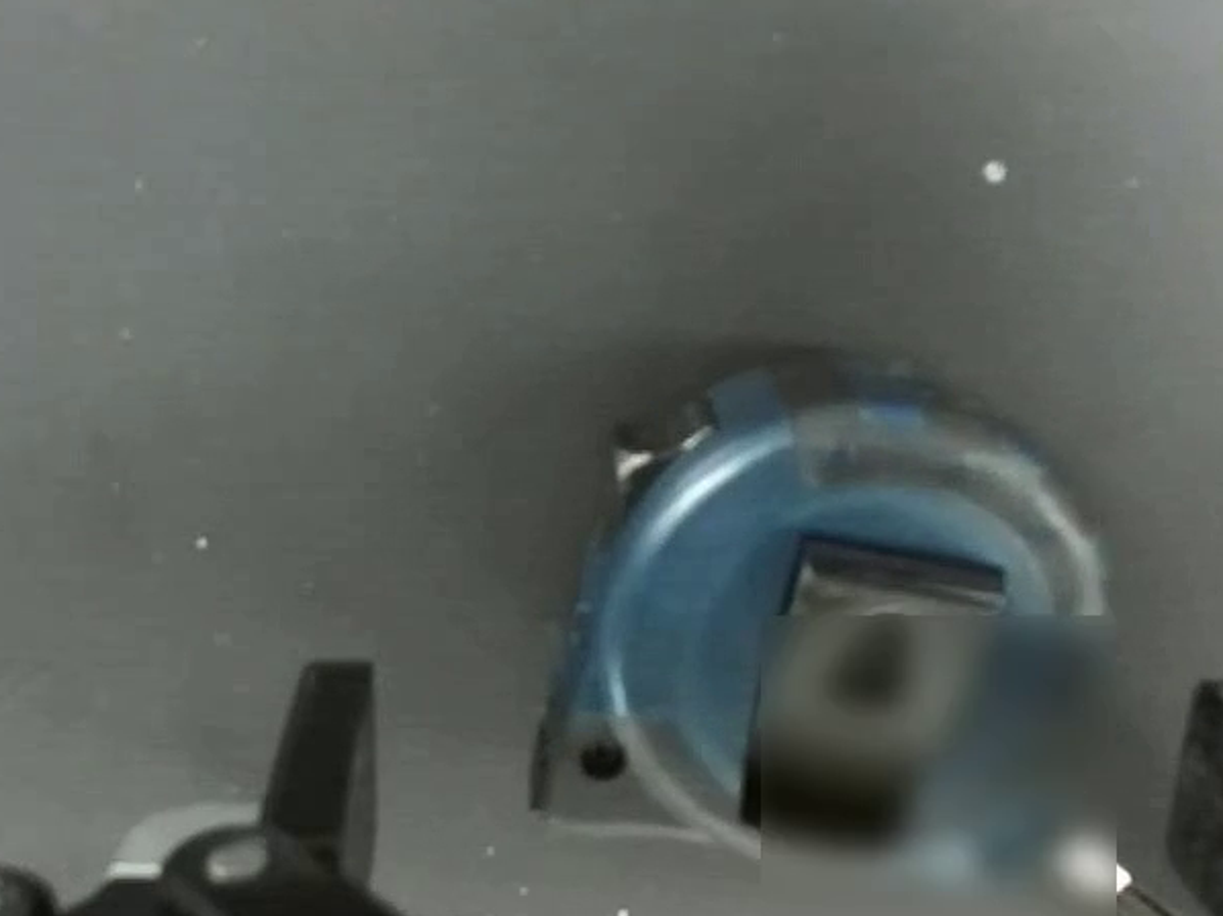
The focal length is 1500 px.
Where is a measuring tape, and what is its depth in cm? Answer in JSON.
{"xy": [690, 632], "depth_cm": 17.3}
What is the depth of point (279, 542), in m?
0.20
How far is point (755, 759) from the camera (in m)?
0.17
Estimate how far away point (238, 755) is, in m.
0.21
